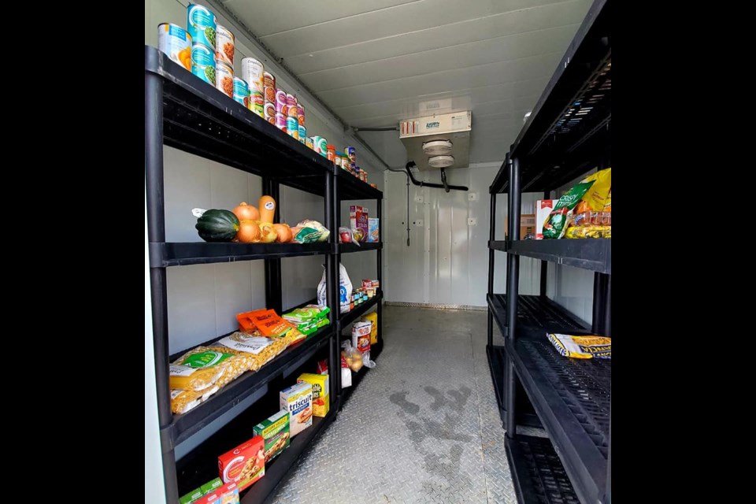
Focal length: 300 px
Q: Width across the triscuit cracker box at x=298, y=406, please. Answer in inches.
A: About 4.8 inches
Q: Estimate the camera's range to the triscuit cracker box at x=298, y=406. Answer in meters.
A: About 1.207 meters
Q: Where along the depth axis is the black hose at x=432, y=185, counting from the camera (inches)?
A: About 131.4 inches
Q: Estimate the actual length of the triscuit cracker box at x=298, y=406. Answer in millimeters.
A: About 198 millimeters
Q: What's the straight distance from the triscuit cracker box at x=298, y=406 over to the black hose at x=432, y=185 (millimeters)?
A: About 2679 millimeters
